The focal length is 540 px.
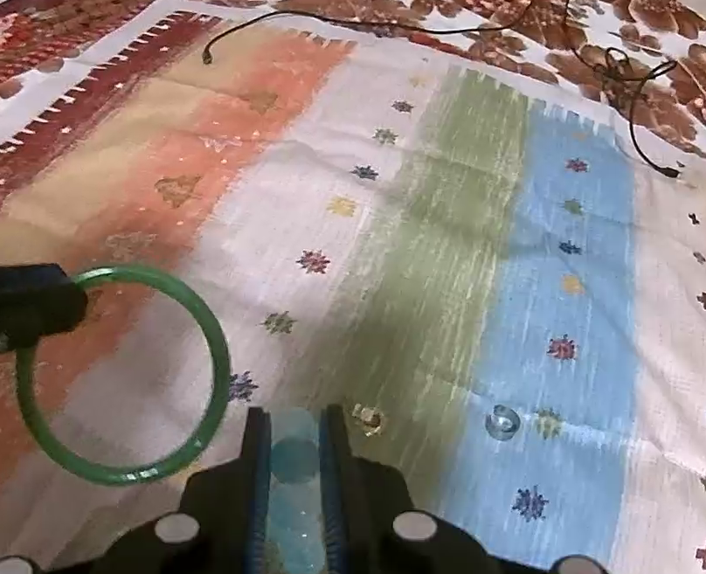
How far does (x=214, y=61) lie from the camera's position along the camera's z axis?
55.9 cm

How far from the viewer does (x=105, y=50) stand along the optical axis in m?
0.566

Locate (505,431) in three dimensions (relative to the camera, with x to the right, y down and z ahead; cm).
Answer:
(9.6, 8.8, 31.6)

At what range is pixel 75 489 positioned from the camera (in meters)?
0.254

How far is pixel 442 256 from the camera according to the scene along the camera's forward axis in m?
0.403

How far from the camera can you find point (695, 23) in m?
0.679

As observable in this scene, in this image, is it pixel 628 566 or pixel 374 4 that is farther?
pixel 374 4

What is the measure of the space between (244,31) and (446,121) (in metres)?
0.292

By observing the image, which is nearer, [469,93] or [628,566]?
[628,566]

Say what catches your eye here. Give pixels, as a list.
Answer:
- silver ring (502,424)
- pale blue beaded bracelet (295,509)

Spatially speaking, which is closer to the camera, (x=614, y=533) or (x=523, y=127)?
(x=614, y=533)

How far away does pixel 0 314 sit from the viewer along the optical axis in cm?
12.5

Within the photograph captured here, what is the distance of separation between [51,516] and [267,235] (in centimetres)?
24.9

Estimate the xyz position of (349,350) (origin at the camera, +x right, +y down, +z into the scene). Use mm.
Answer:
(-2, 41, 343)

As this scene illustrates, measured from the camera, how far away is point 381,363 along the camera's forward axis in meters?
0.341

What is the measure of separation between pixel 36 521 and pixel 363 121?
1.431ft

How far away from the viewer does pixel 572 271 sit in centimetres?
40.6

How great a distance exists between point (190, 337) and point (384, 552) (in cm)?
28.1
